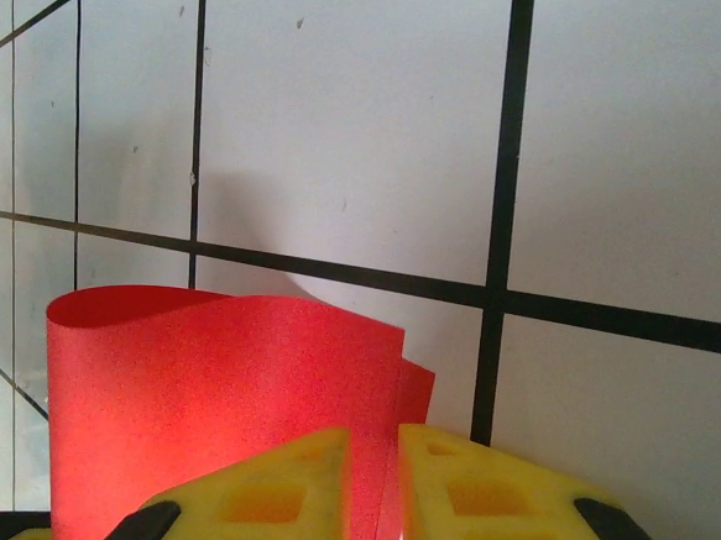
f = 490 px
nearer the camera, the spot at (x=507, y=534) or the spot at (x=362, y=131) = spot at (x=507, y=534)
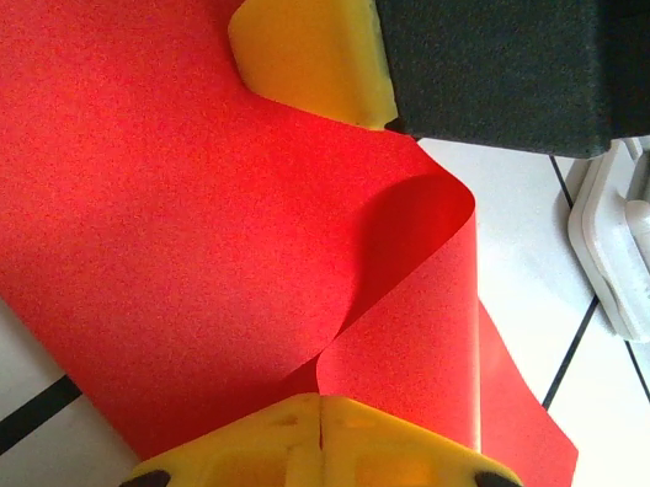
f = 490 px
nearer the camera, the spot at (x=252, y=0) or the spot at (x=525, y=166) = spot at (x=252, y=0)
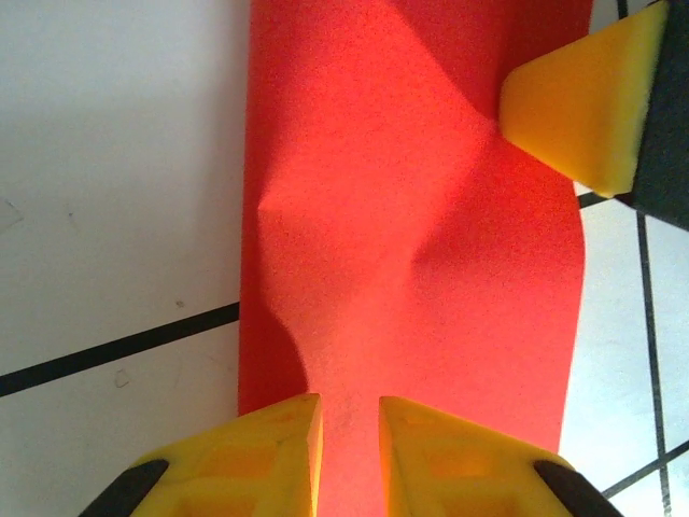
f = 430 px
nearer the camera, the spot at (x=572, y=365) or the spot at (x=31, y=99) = spot at (x=31, y=99)
